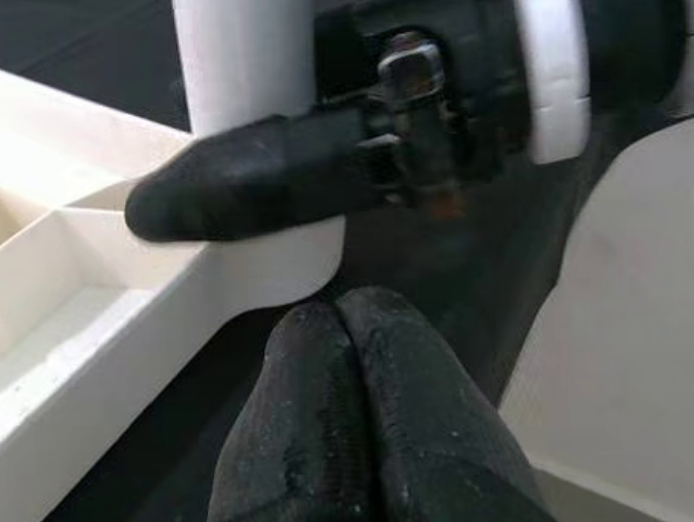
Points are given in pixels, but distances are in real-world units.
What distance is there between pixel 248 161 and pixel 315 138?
1.6 cm

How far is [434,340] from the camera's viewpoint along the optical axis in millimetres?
80

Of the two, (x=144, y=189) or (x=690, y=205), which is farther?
(x=690, y=205)

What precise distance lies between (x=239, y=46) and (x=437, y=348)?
0.10 meters

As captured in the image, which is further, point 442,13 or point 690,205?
point 690,205

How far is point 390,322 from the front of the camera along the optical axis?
0.268 feet

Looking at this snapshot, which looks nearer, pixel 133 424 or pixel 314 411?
pixel 314 411

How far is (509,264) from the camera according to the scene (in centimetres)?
23.7

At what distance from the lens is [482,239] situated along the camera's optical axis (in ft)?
0.80

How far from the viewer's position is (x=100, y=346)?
153mm

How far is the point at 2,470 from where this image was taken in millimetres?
136

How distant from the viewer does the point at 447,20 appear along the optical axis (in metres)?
0.14

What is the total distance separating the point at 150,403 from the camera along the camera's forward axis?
18.8 cm

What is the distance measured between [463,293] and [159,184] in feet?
0.39

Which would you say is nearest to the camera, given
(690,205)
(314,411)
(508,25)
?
(314,411)

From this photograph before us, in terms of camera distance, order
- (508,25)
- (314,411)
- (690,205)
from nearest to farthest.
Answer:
(314,411), (508,25), (690,205)

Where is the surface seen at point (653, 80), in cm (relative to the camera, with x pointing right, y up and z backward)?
(6.9, 4.1, -14.6)

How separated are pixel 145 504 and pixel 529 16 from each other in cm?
15.2

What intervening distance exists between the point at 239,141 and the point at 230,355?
8.2cm

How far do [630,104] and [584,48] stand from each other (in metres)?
0.02

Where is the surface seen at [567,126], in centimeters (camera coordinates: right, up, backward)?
(5.0, 3.1, -14.5)

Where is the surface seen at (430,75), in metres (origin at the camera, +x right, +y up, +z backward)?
(0.018, 0.040, -0.136)

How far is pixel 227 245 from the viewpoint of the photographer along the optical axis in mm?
174
